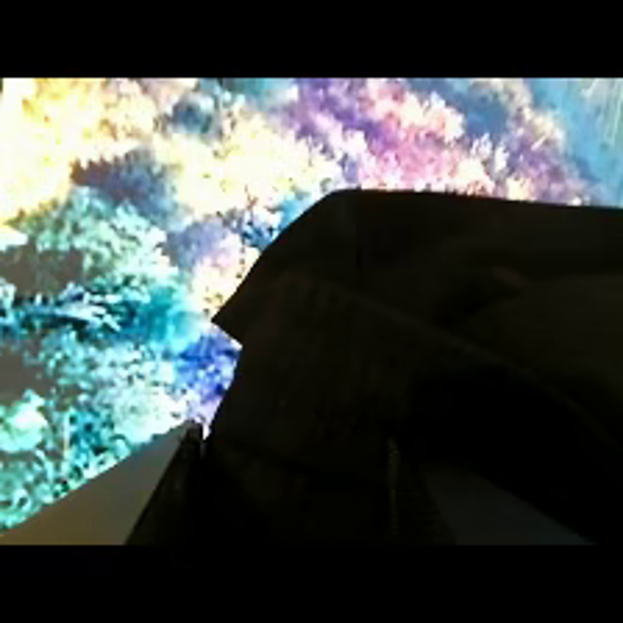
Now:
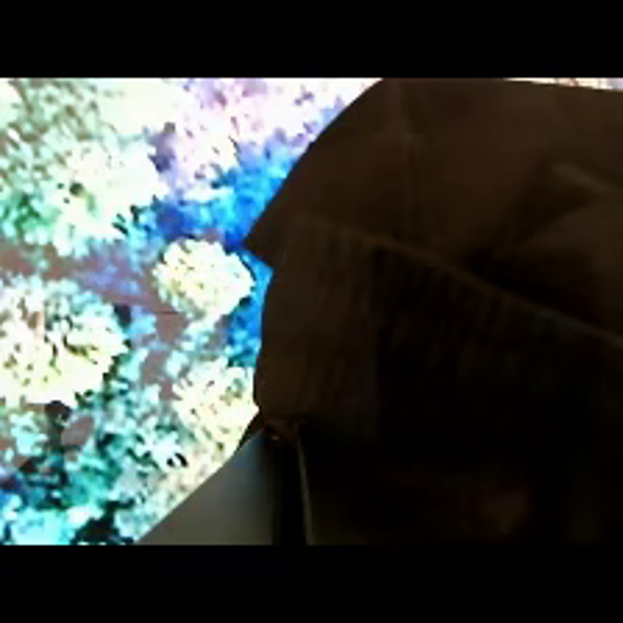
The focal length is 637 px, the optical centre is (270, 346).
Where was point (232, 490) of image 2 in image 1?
on the gripper
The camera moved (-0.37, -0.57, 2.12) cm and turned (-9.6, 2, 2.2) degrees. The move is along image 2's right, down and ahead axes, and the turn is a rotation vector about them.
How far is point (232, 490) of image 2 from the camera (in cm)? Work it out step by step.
Same point in image 1: it moves with the camera, so can't triangulate
Depth ≈ 12.0 cm
